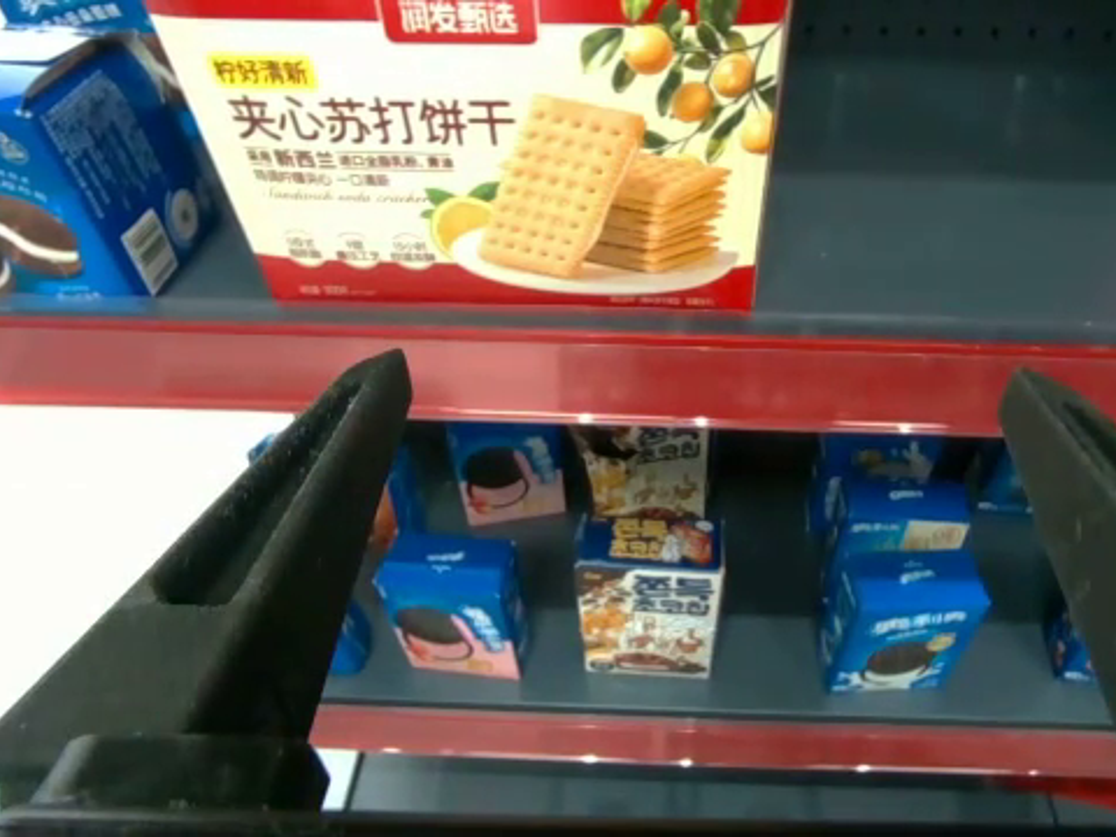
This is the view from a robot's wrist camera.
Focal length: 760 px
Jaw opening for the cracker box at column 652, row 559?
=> 10.9 centimetres.
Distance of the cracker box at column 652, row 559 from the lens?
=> 56.6 centimetres.
